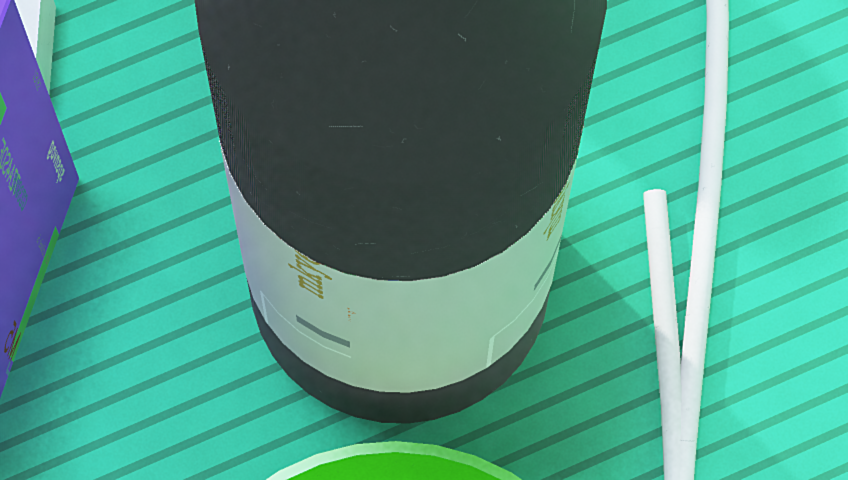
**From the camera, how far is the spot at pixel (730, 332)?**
812 mm or so.

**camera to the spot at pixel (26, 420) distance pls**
Roughly 803 mm from the viewpoint.

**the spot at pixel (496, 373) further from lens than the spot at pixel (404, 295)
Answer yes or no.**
Yes

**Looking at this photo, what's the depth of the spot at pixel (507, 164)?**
The camera is 589 mm from the spot at pixel (507, 164).

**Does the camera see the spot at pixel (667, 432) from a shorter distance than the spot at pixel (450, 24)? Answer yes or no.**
No

